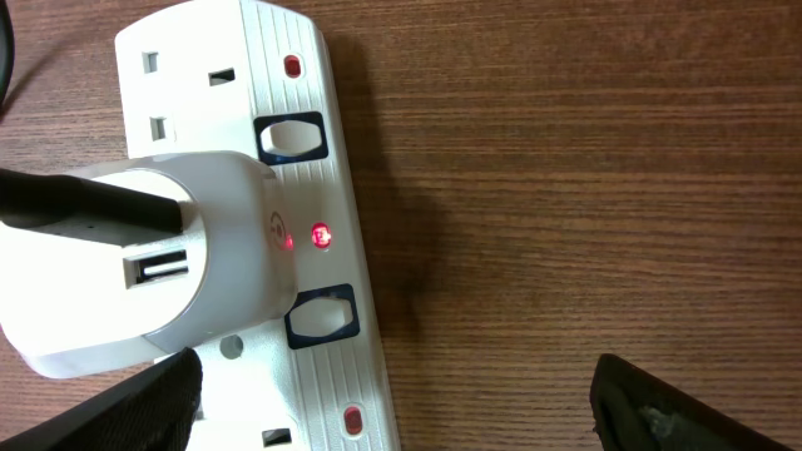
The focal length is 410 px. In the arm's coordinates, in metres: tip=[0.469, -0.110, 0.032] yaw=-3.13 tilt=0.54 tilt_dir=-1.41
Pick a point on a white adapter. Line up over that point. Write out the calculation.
White adapter: pixel (107, 306)
Going straight down, the gripper lands at: (408, 342)
Offset right in the picture ≈ -0.061 m
Offset up in the picture ≈ 0.016 m
Picture right, in the arm's axes = (cos(yaw), sin(yaw)) = (cos(-3.13), sin(-3.13)) = (-1.000, -0.012)
Picture up, in the arm's axes = (-sin(yaw), cos(yaw)) = (0.012, -1.000)
Move = offset right · picture right + offset up · picture up = -0.061 · (-1.000, -0.012) + 0.016 · (0.012, -1.000) = (0.061, -0.015) m
Target = tip + move = (0.469, -0.110) + (0.061, -0.015) = (0.530, -0.125) m
Length of the move = √(0.061² + (-0.015)²) = 0.063 m
Lined up to begin with (within 0.02 m)? 0.063 ≥ 0.02, so no
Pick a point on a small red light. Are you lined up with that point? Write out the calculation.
Small red light: pixel (321, 233)
Going straight down, the gripper lands at: (408, 342)
Offset right in the picture ≈ -0.024 m
Offset up in the picture ≈ 0.034 m
Picture right, in the arm's axes = (cos(yaw), sin(yaw)) = (cos(-3.13), sin(-3.13)) = (-1.000, -0.012)
Picture up, in the arm's axes = (-sin(yaw), cos(yaw)) = (0.012, -1.000)
Move = offset right · picture right + offset up · picture up = -0.024 · (-1.000, -0.012) + 0.034 · (0.012, -1.000) = (0.024, -0.034) m
Target = tip + move = (0.469, -0.110) + (0.024, -0.034) = (0.493, -0.144) m
Length of the move = √(0.024² + (-0.034)²) = 0.042 m
Lined up (within 0.02 m)? 0.042 ≥ 0.02, so no
